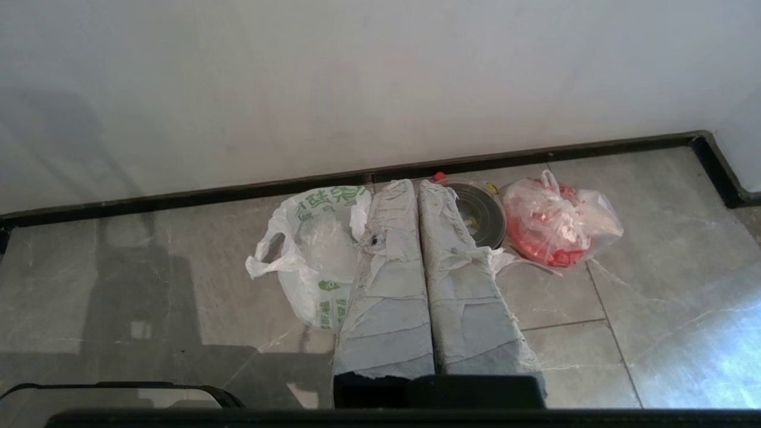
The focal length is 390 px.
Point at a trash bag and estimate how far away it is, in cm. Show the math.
Position in the image: (563, 224)
Endpoints: (510, 241), (602, 195)
Span in the image = √((602 - 510)² + (241 - 195)²) = 103 px
Physical span ≈ 19.5 cm
Distance from the camera = focal length · physical span / span in the image = 390 · 19.5 / 103 = 73.8 cm
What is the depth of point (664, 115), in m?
0.81
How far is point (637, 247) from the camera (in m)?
0.79
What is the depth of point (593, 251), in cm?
72.9
